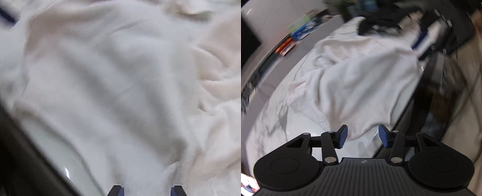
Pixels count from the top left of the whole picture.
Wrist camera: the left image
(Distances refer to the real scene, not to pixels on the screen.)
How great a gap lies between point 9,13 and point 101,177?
0.578 feet

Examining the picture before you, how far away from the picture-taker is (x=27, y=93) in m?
0.28

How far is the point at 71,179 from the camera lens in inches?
8.58

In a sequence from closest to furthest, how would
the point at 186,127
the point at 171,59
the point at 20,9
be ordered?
the point at 186,127, the point at 171,59, the point at 20,9

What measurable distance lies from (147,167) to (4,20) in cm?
19.1

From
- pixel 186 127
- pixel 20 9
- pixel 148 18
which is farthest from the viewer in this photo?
pixel 20 9

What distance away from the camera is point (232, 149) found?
239 millimetres

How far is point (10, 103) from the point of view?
0.27m

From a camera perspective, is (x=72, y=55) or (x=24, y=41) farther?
(x=24, y=41)

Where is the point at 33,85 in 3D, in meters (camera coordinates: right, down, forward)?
(-0.096, -0.015, 0.283)

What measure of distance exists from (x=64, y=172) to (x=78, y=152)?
0.074 ft

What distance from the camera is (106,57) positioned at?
262mm

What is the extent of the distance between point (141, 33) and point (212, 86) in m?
0.10

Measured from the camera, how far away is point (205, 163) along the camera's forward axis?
0.23 m

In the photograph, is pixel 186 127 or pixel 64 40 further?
pixel 64 40

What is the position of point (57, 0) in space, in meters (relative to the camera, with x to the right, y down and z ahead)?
(-0.071, -0.109, 0.277)

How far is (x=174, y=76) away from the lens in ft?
0.74

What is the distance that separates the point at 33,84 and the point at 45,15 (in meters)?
0.08

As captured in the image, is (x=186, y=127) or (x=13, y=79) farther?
(x=13, y=79)

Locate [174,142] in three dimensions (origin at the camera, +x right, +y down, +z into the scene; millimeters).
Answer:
(43, 35, 207)

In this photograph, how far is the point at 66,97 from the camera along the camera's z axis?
0.28 m

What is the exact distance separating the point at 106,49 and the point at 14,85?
4.40 inches

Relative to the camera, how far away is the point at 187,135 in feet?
0.66
